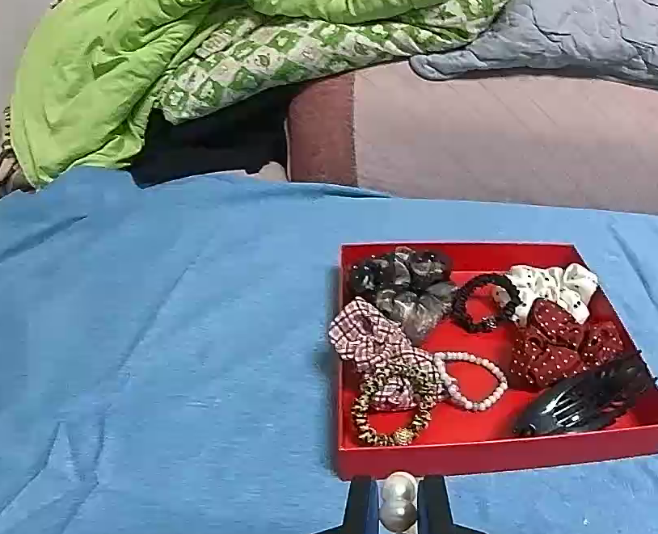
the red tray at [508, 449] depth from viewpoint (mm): 280
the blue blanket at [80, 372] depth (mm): 393
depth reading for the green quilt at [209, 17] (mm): 693
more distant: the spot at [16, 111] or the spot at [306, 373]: spot at [16, 111]
